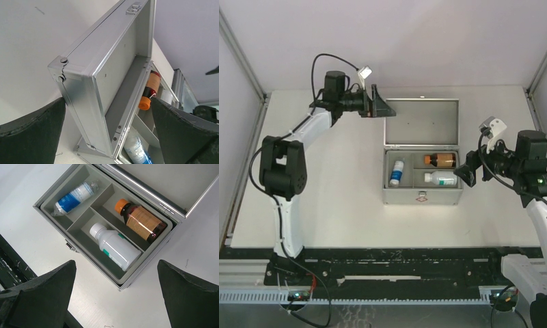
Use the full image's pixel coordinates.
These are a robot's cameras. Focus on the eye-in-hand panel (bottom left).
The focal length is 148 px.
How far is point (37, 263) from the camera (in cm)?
40.4
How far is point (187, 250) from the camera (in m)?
0.35
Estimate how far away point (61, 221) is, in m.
0.31
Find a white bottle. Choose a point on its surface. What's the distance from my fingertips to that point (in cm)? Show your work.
Where the fingertips would meet: pixel (116, 263), depth ≈ 14.9 cm
White bottle: pixel (117, 246), depth ≈ 25.9 cm
Ahead = object depth − fingertip depth = 25.9 − 14.9 = 11.0 cm
Right of the fingertips ≈ 0.0 cm
Down from the fingertips ≈ -1.7 cm
Distance = √(ahead² + right² + down²) = √(11.0² + 0.0² + (-1.7)²) = 11.1 cm
